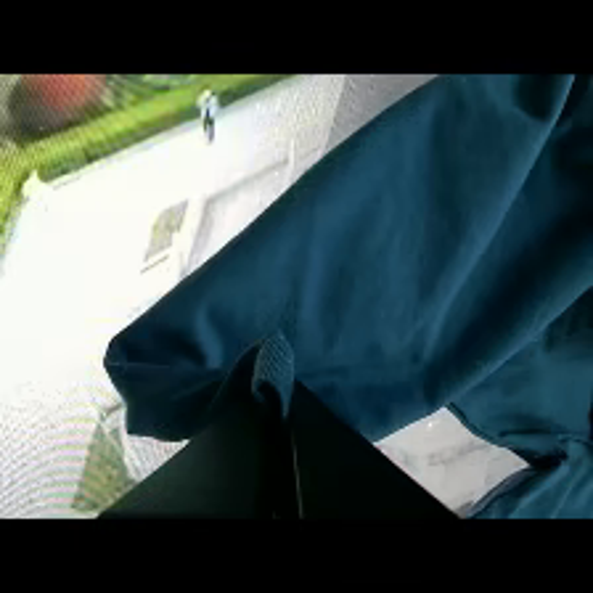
How far does the spot at pixel (x=107, y=321) lie from the point of view of this shot? (Unit: cm) Format: JSON
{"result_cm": 20.6}
